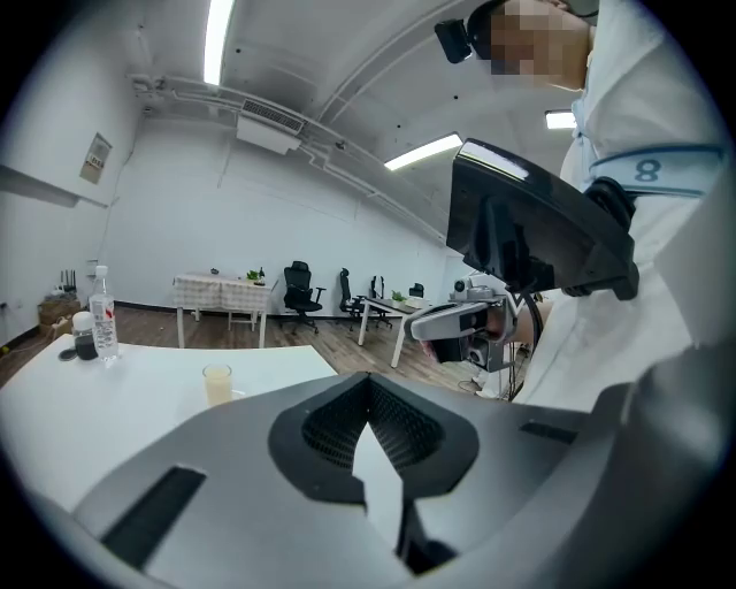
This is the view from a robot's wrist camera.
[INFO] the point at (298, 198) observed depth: 108.4 in
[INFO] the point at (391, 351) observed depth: 102.1 in
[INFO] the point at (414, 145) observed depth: 99.9 in
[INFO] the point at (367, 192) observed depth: 123.1 in
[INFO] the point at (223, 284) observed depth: 55.6 in
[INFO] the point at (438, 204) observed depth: 182.7 in
